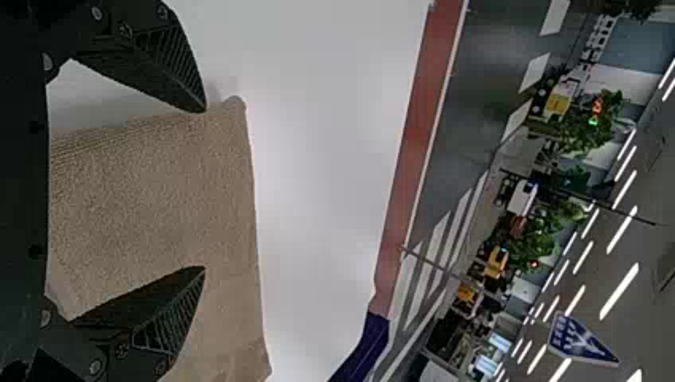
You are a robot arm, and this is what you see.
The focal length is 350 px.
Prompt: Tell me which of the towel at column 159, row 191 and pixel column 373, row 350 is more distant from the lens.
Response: pixel column 373, row 350

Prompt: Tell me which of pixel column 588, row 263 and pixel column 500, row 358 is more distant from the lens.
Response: pixel column 500, row 358

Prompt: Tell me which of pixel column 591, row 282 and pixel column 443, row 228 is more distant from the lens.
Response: pixel column 591, row 282

